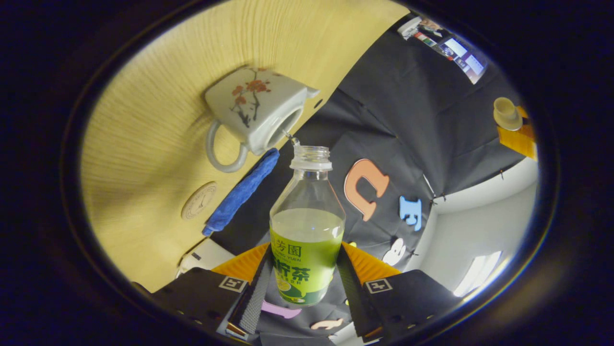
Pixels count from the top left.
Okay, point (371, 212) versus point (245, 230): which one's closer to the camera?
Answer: Point (245, 230)
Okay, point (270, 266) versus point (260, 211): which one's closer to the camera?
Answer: Point (270, 266)
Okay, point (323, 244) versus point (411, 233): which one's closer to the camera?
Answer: Point (323, 244)
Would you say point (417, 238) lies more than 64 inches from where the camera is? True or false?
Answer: False
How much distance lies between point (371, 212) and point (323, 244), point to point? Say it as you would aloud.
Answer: Thirty-two inches
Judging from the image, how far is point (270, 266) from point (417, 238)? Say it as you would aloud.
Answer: Fifty-seven inches
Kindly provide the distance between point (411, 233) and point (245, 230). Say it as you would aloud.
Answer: Forty-eight inches
